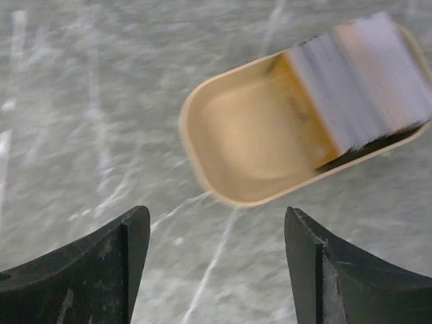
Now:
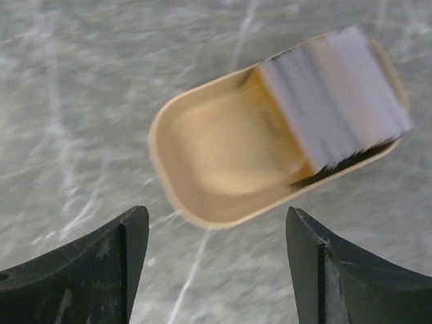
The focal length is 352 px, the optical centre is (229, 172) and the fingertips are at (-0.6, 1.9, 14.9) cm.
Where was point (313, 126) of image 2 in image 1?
[339, 110]
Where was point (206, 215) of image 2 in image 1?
[234, 196]
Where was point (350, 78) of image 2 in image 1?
[377, 62]
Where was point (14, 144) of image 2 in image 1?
[56, 127]
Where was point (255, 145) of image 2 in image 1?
[281, 130]
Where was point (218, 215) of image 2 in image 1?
[244, 196]
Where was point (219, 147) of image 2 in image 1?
[247, 132]
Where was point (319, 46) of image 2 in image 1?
[347, 32]
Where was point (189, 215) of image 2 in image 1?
[218, 196]
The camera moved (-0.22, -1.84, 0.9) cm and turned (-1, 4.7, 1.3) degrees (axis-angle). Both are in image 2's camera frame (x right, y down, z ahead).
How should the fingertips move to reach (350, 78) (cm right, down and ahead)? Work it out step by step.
Match in image 1: (377, 62)
Lens distortion: small
Without the rotation = (377, 62) rotated by (1, -4.7, -1.3) degrees = (342, 56)
Shift in y = 56 - 78 = -22 px
Pixels from centre = 56 - 172 = -116 px
Depth = (focal length * move down - pixels from centre * move ahead) / shift = (352 * (-1.84) - (-116) * 0.9) / (-22) = (-647.68 - (-104.4)) / (-22) = -543.28 / (-22) = 24.7 cm
Right of the camera = (x - centre x) * depth / focal length = (350 - 229) * 24.7 / 352 = 8.5 cm
Down from the camera = (y - centre y) * depth / focal length = (78 - 172) * 24.7 / 352 = -6.6 cm
Offset = (right, down, depth) - fingertips = (8.5, -6.6, 24.7) - (-0.6, 1.9, 14.9) = (9.1, -8.5, 9.8) cm
Between the fingers? no
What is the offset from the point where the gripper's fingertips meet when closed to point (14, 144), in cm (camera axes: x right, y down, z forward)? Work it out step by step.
Match in image 1: (56, 127)
Lens distortion: small
Without the rotation = (56, 127) rotated by (1, -4.7, -1.3) degrees = (17, 123)
Shift in y = 123 - 144 = -21 px
Pixels from centre = 123 - 172 = -49 px
Depth = (focal length * move down - pixels from centre * move ahead) / shift = (352 * (-1.84) - (-49) * 0.9) / (-21) = (-647.68 - (-44.1)) / (-21) = -603.58 / (-21) = 28.7 cm
Right of the camera ≈ -17.7 cm
Down from the camera ≈ -2.3 cm
Offset = (right, down, depth) - fingertips = (-17.7, -2.3, 28.7) - (-0.6, 1.9, 14.9) = (-17.1, -4.2, 13.8) cm
Between the fingers? no
